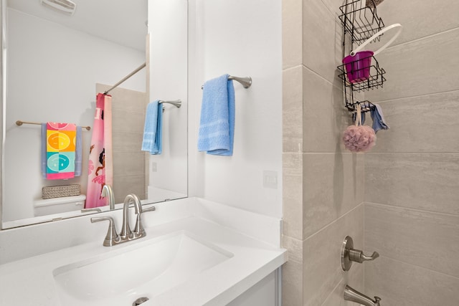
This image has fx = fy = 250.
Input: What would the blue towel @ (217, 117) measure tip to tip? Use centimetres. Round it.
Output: 34
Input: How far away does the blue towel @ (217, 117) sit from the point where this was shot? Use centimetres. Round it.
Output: 109
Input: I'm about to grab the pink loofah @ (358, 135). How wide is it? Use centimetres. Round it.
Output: 14
